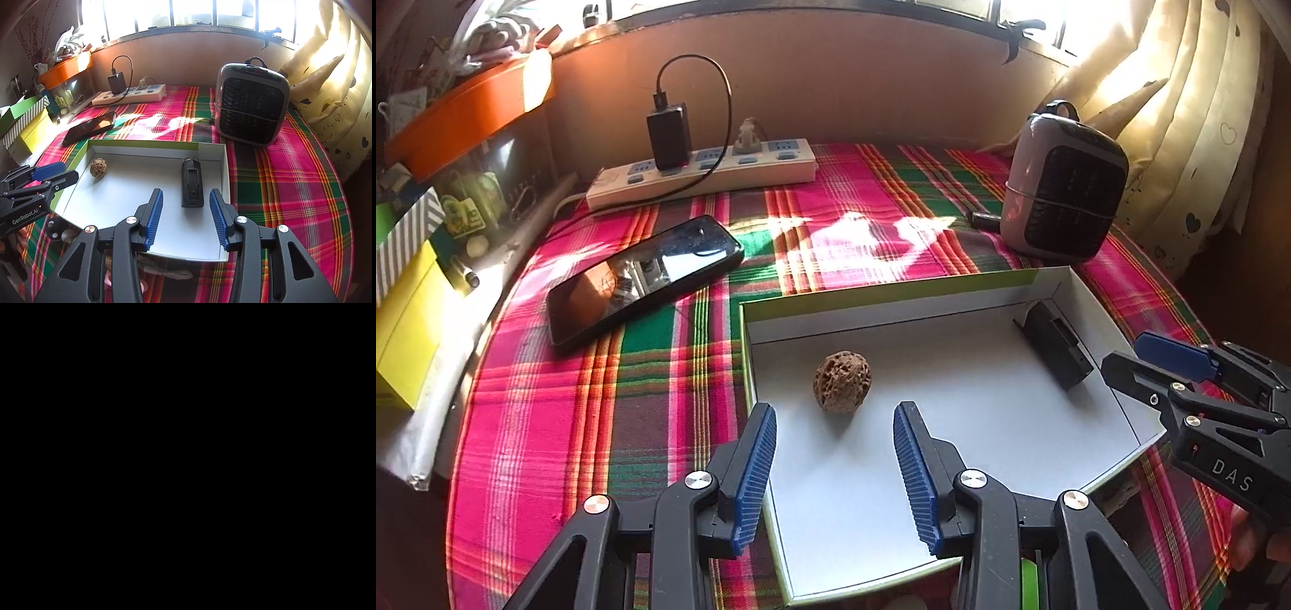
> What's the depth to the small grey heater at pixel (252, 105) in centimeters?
18.2cm
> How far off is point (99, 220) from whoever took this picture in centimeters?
15.6cm
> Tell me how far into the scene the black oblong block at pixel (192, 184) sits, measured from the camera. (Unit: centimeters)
16.8cm
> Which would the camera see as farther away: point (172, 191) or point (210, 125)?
point (210, 125)
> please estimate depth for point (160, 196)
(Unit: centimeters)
10.7cm
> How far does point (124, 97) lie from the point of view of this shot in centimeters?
37.3cm
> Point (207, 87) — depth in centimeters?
43.6cm
